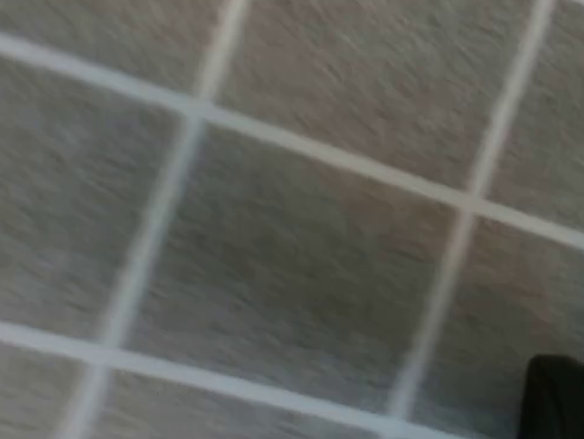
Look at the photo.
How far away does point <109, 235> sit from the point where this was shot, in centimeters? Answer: The depth is 12.0 centimeters.
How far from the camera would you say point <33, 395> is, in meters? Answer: 0.117 meters, roughly.
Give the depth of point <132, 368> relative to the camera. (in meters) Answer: Depth: 0.120 meters.
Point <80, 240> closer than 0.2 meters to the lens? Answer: yes
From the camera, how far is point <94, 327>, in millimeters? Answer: Close to 119 millimeters.
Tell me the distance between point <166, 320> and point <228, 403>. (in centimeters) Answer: They're about 1.8 centimeters apart.
